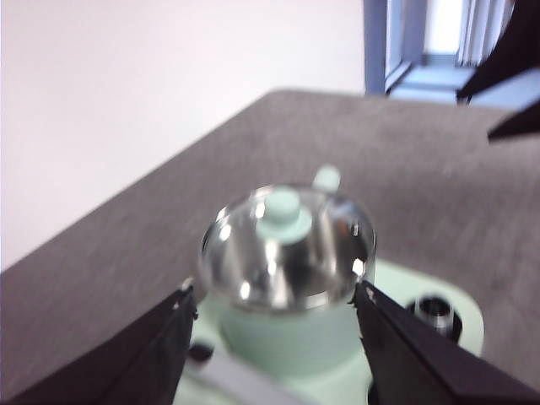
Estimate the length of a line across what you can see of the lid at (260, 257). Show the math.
Real size ≈ 15.1 cm
Endpoints: (202, 277), (369, 221)
Size in pixels = √((369 − 202)² + (277 − 221)²) = 176 px
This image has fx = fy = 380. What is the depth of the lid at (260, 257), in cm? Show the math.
Distance from the camera = focal length × real size / size in pixels = 380 × 15.1 / 176 = 32.6 cm
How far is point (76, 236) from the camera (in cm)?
63.9
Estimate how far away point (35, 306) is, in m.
0.52
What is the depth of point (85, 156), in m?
0.67
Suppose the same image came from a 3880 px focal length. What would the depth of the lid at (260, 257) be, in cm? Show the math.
Distance from the camera = focal length × real size / size in pixels = 3880 × 15.1 / 176 = 332.9 cm
